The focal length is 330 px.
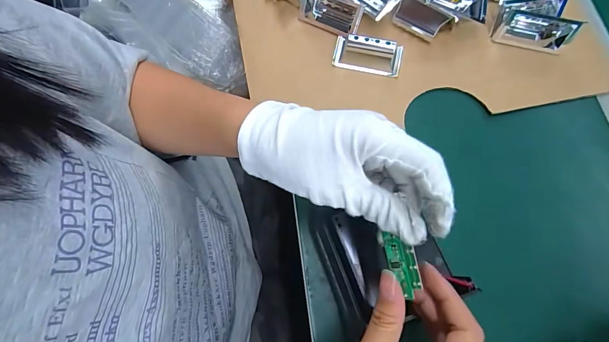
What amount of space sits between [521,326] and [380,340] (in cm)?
15.7

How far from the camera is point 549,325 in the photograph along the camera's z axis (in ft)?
0.93

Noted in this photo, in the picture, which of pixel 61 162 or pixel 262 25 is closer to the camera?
pixel 61 162

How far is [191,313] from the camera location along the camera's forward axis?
11.58 inches

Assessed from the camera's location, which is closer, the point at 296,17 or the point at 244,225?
the point at 296,17

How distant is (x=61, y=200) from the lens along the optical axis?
192 millimetres

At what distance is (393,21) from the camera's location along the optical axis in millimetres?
344

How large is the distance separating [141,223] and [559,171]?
14.08 inches

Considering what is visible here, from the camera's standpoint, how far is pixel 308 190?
21.2 centimetres

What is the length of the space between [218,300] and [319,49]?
11.04 inches

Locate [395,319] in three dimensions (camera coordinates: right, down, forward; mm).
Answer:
(53, 87, 206)

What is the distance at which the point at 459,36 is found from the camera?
1.131 feet

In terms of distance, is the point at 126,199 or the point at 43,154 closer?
the point at 43,154

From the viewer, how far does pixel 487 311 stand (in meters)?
0.29

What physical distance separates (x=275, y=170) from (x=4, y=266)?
15.5 cm

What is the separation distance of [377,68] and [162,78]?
0.21 meters

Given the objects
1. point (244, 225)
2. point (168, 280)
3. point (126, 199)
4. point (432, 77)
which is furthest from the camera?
point (244, 225)

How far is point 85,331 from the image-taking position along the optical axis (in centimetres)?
20.1

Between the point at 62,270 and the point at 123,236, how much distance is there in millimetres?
38

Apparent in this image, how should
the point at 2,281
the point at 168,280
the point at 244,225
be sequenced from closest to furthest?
1. the point at 2,281
2. the point at 168,280
3. the point at 244,225

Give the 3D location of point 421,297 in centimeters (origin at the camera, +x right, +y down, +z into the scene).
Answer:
(7.5, 8.1, 22.3)

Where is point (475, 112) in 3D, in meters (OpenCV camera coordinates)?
(0.163, -0.056, 0.325)

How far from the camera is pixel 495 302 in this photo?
0.970ft
